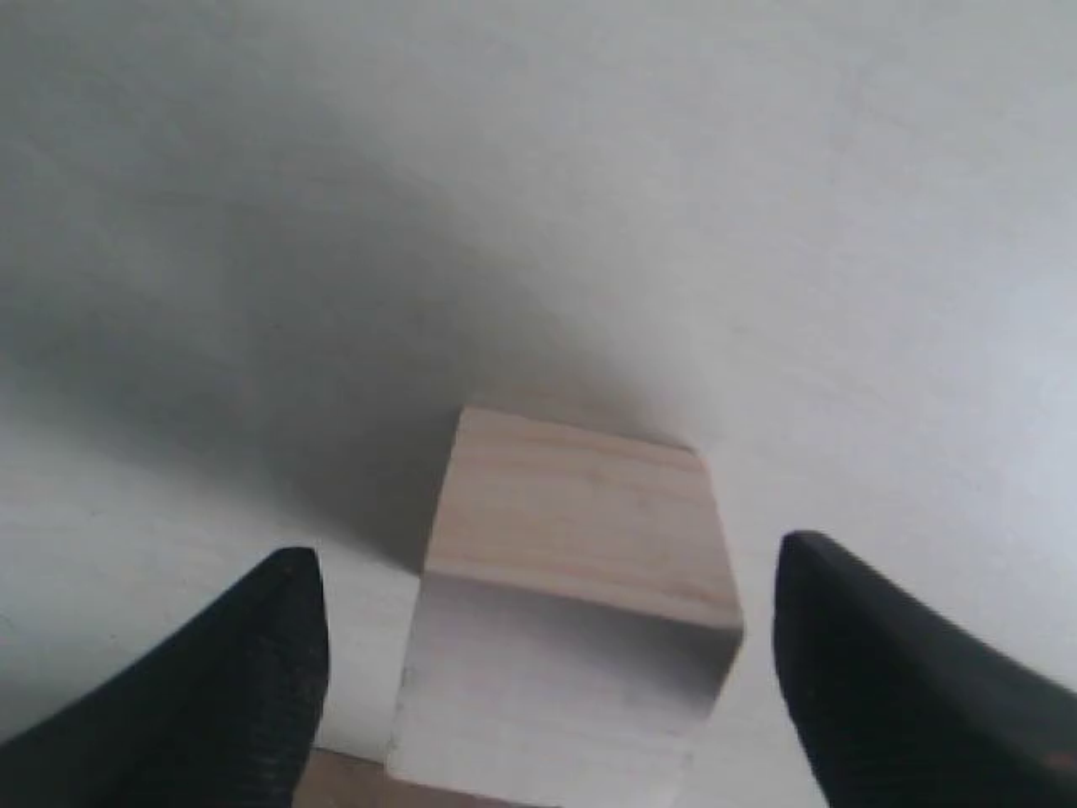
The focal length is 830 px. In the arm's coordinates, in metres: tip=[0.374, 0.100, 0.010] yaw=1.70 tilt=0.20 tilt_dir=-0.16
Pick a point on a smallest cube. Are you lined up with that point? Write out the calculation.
Smallest cube: at (581, 514)
Spot straight below the gripper: (546, 604)
Error right in the image ≈ 0.005 m
Error up in the image ≈ 0.014 m
Image right, in the arm's axes = (cos(yaw), sin(yaw)) = (cos(1.70), sin(1.70)) = (-0.129, 0.992)
Image up, in the arm's axes = (-sin(yaw), cos(yaw)) = (-0.992, -0.129)
Move = error right * image right + error up * image up = 0.005 * (-0.129, 0.992) + 0.014 * (-0.992, -0.129) = (-0.015, 0.003) m
Target = tip + move = (0.374, 0.100) + (-0.015, 0.003) = (0.359, 0.103) m
Length of the move = sqrt((-0.015)^2 + 0.003^2) = 0.015 m
Lined up (within 0.02 m)? 0.015 < 0.02, so yes
